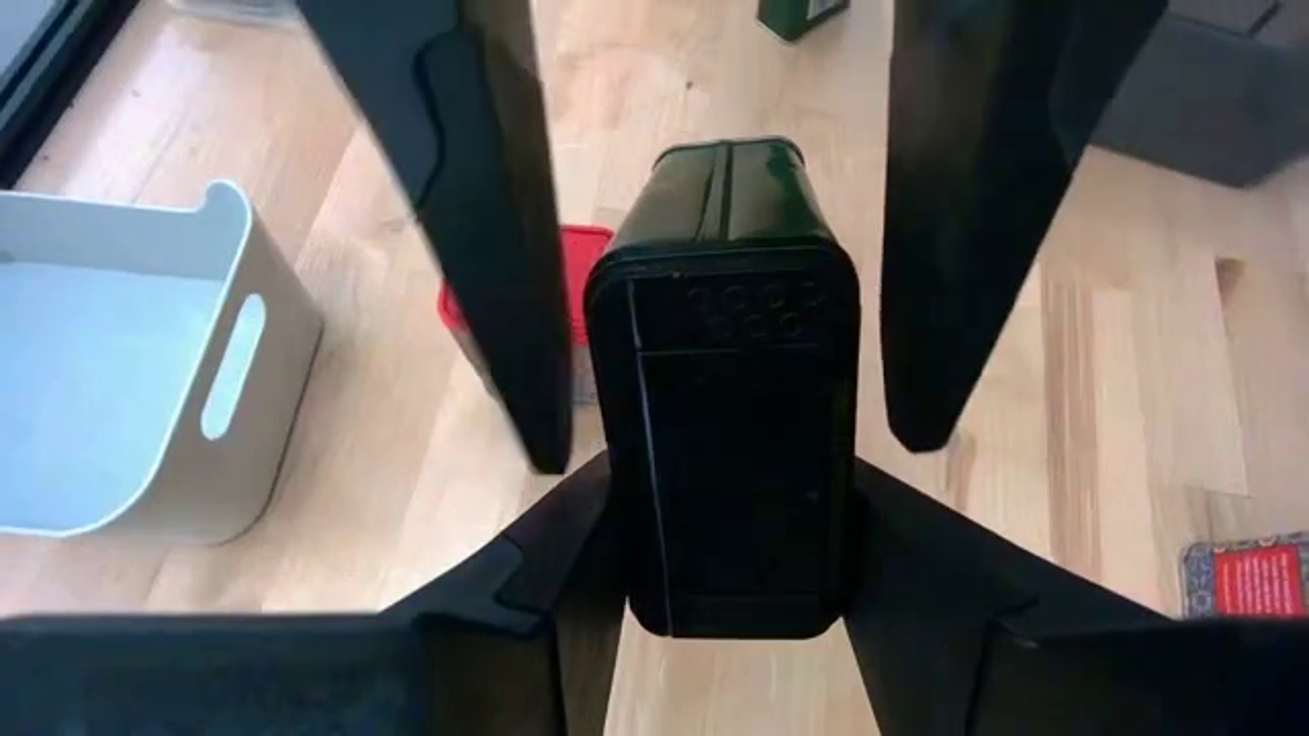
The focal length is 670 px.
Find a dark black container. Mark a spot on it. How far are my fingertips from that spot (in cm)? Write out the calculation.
Where the fingertips would meet: at (721, 490), depth ≈ 11.0 cm
Dark black container: at (725, 283), depth ≈ 7.1 cm
Forward = object depth − fingertip depth = 7.1 − 11.0 = -3.9 cm
Right of the fingertips ≈ -0.3 cm
Down from the fingertips ≈ -2.9 cm
Distance = √(forward² + right² + down²) = √((-3.9)² + (-0.3)² + (-2.9)²) = 4.9 cm
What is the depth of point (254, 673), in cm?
3.4
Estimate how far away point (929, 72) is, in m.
0.077
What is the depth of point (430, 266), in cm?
33.2
